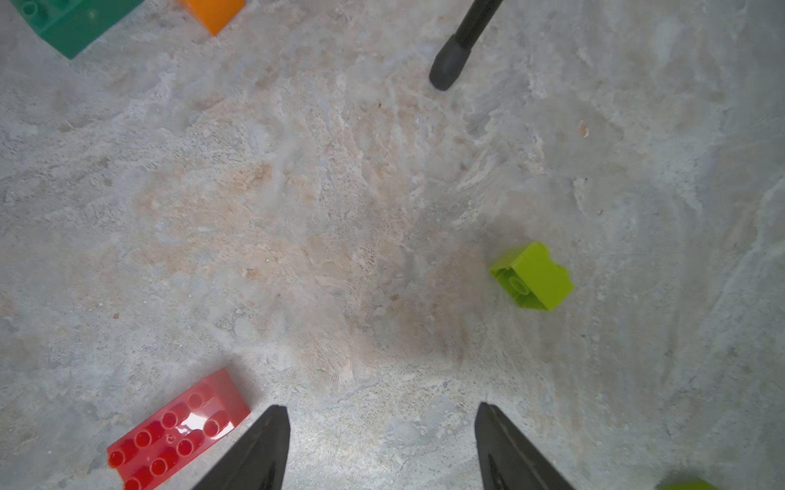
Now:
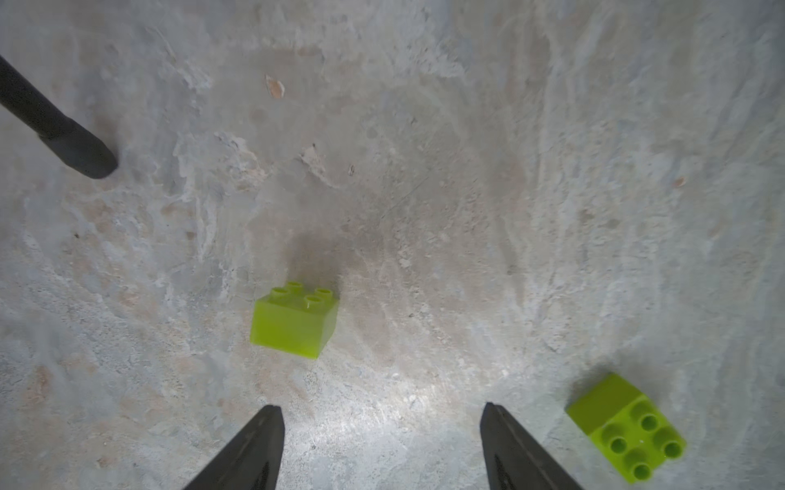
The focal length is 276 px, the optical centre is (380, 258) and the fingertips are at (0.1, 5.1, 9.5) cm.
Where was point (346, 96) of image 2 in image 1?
[623, 169]
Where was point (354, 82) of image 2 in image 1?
[632, 165]
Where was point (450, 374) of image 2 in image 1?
[586, 400]
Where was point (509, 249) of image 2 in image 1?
[674, 338]
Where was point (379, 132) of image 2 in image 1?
[631, 203]
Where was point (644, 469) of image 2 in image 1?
out of view
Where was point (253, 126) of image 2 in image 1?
[554, 139]
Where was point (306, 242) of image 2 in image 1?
[541, 233]
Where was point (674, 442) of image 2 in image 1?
out of view
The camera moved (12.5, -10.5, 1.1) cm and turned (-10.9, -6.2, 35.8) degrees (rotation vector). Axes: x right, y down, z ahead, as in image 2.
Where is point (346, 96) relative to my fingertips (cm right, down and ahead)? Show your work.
In image 1: (623, 169)
Lens distortion: small
Without the rotation = (623, 169) rotated by (10.9, 6.2, -35.8) degrees = (576, -79)
Shift in x = 576 − 346 = 230 px
Pixels from centre = 576 − 380 = 196 px
Depth = (focal length × move right − pixels from centre × move ahead) / shift = (276 × 12.5 − 196 × 1.1) / 230 = (3450 − 215.6) / 230 = 3234.4 / 230 = 14.1 cm
Right of the camera ≈ -1.7 cm
Down from the camera ≈ -7.8 cm
Offset = (right, down, depth) − fingertips = (-1.7, -7.8, 14.1) − (0.1, 5.1, 9.5) = (-1.8, -12.9, 4.6) cm
Between the fingers? no
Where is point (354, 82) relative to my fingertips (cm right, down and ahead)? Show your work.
In image 1: (632, 165)
Lens distortion: small
Without the rotation = (632, 165) rotated by (10.9, 6.2, -35.8) degrees = (584, -93)
Shift in x = 584 − 354 = 230 px
Pixels from centre = 584 − 380 = 204 px
Depth = (focal length × move right − pixels from centre × move ahead) / shift = (276 × 12.5 − 204 × 1.1) / 230 = (3450 − 224.4) / 230 = 3225.6 / 230 = 14.0 cm
Right of the camera ≈ -1.3 cm
Down from the camera ≈ -8.4 cm
Offset = (right, down, depth) − fingertips = (-1.3, -8.4, 14.0) − (0.1, 5.1, 9.5) = (-1.4, -13.5, 4.5) cm
Between the fingers? no
